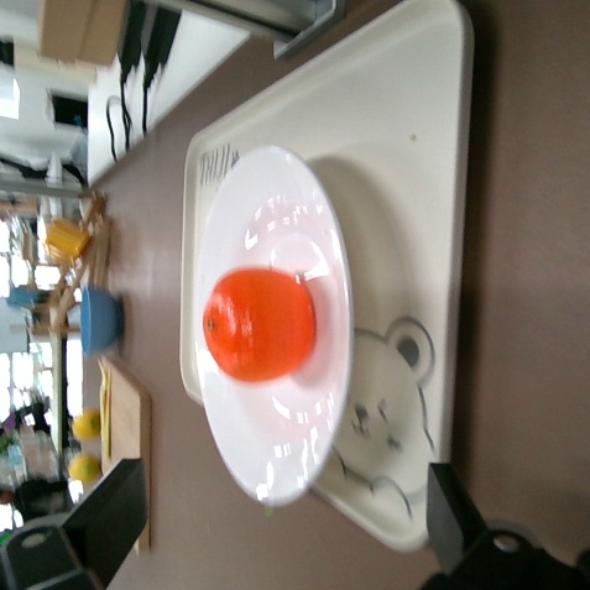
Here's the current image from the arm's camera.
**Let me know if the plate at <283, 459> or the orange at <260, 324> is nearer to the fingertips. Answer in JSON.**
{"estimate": "orange"}

